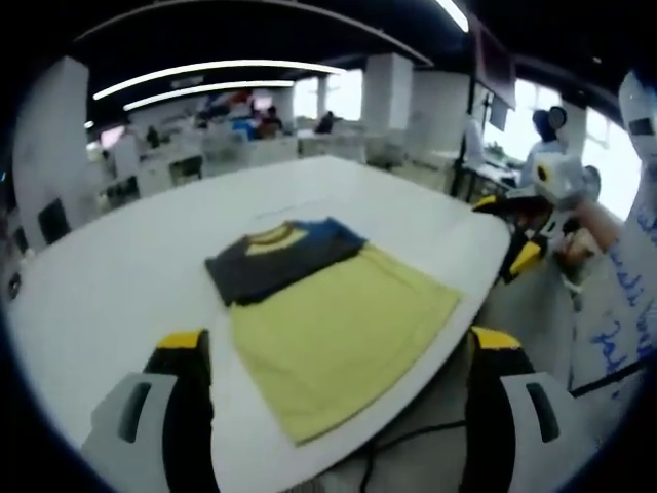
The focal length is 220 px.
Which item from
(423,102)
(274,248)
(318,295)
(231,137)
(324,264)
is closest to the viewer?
(318,295)

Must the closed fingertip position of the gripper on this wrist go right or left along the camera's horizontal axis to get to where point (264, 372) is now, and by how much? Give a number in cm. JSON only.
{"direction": "left", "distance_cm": 9.1}

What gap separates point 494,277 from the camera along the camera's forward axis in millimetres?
411

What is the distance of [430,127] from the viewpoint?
13.346 feet

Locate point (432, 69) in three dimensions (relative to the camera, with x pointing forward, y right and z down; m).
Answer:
(3.372, 2.134, -3.803)

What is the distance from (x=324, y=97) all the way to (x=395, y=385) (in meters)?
6.320

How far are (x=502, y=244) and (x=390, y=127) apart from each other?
4106 mm

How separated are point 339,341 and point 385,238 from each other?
1.022 feet

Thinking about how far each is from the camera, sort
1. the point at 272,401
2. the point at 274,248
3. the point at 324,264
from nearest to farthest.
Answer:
1. the point at 272,401
2. the point at 324,264
3. the point at 274,248

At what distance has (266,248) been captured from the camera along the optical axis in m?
0.471

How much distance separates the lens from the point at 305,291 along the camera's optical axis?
0.371 metres

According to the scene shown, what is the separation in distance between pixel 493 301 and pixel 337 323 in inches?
12.55

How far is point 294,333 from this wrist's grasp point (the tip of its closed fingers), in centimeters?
19.9

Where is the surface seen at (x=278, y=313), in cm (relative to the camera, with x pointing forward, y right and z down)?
(32.3, -9.1, 11.5)

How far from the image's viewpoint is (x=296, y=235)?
520mm

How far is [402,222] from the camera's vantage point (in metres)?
0.616

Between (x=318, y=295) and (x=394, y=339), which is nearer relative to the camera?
(x=394, y=339)

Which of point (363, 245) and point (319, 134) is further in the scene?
point (319, 134)

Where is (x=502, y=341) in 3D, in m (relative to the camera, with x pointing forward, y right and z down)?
(0.071, 0.077, 0.047)

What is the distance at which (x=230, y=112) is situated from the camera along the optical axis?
4.686 metres

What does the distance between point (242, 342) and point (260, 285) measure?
4.55 inches

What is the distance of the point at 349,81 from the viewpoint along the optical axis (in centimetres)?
438.4

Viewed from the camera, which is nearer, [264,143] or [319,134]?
[264,143]

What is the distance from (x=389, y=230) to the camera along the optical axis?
57.2 centimetres

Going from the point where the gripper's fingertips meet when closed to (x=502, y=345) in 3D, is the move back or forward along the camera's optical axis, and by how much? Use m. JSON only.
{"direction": "back", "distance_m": 0.056}

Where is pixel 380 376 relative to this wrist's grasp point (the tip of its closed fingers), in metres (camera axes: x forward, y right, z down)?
(0.118, 0.060, 0.127)

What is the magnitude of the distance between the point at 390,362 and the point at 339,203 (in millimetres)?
534
